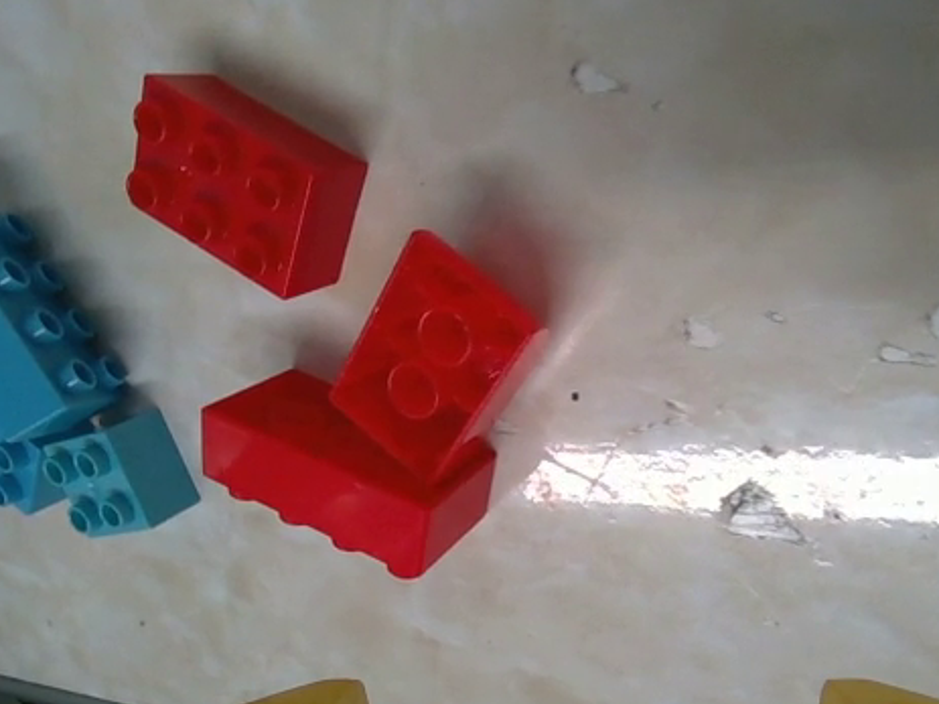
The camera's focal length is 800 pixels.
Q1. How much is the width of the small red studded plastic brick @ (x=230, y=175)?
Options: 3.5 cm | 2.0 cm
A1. 3.5 cm

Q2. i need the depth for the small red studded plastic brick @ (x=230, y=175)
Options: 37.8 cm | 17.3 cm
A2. 17.3 cm

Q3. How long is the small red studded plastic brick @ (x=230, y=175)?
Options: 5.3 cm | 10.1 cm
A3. 5.3 cm

